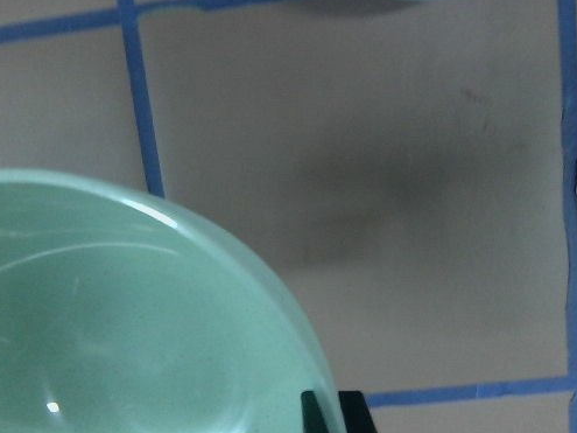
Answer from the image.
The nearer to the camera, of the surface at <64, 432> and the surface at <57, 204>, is the surface at <57, 204>.
